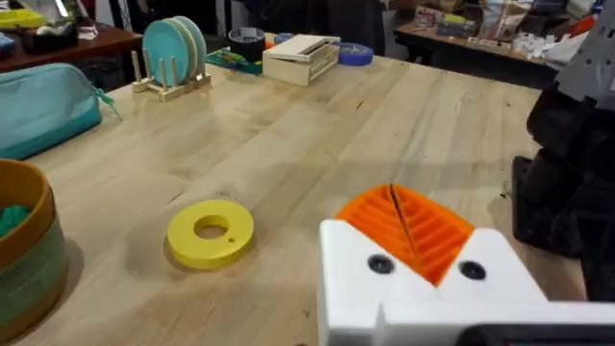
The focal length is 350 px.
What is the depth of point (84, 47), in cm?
121.4
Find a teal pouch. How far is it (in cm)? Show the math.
Location: (44, 106)
Opposite edges: (44, 66), (58, 143)
Size in pixels = sqrt((58 - 44)^2 + (143 - 66)^2) = 78 px
Physical size ≈ 11.1 cm
Distance from the camera = focal length * physical size / size in pixels = 350 * 11.1 / 78 = 49.8 cm
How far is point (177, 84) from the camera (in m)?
0.678
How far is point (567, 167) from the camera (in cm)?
38.6
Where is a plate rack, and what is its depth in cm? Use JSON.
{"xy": [171, 93], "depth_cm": 65.6}
